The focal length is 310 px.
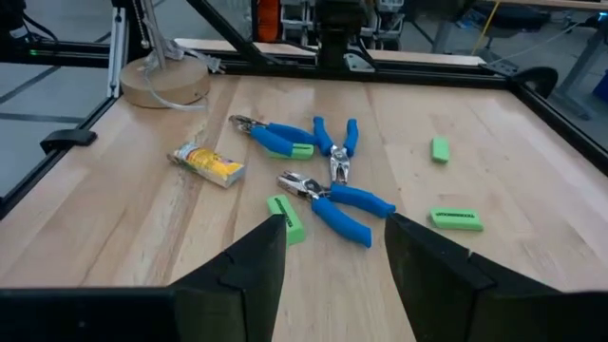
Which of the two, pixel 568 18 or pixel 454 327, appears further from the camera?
pixel 568 18

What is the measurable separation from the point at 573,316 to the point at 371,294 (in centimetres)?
24.8

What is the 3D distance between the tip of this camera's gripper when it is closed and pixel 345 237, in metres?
0.213

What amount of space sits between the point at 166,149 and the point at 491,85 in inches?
23.91

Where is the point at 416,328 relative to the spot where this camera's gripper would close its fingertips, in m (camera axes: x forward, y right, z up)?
(-0.026, 0.020, -0.023)

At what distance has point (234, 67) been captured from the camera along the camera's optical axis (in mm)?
580

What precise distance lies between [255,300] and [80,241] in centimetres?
30.6

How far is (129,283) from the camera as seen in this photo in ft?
0.865

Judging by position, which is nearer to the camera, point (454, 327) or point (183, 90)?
point (454, 327)

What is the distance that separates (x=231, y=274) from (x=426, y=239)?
0.051 meters

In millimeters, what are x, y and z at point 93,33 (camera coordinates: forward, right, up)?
(2656, -1841, 1219)

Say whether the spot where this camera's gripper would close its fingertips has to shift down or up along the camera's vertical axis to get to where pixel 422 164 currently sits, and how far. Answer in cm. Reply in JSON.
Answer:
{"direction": "up", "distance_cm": 3.1}

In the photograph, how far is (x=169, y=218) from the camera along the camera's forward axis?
320mm

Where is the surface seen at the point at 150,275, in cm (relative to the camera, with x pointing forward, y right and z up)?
(27.0, -13.6, -9.0)

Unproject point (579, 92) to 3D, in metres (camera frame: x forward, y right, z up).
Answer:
(2.682, 2.410, 0.713)

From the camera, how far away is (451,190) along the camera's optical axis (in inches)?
14.89

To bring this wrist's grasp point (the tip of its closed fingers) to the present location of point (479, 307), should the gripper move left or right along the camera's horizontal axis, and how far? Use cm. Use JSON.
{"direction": "right", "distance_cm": 2.2}

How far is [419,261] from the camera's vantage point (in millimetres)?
80

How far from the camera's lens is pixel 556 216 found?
35.6 cm

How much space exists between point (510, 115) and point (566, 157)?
0.118 metres

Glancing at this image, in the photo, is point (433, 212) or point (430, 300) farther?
point (433, 212)

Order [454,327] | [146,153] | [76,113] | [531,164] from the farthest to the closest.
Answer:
[76,113], [531,164], [146,153], [454,327]

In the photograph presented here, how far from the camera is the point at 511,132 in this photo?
1.609 feet

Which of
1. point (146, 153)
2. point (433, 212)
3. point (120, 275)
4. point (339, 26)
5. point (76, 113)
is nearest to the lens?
point (120, 275)

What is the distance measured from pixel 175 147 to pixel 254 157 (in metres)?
0.107

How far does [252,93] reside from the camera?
53.6 cm

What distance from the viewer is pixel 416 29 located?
3344 millimetres
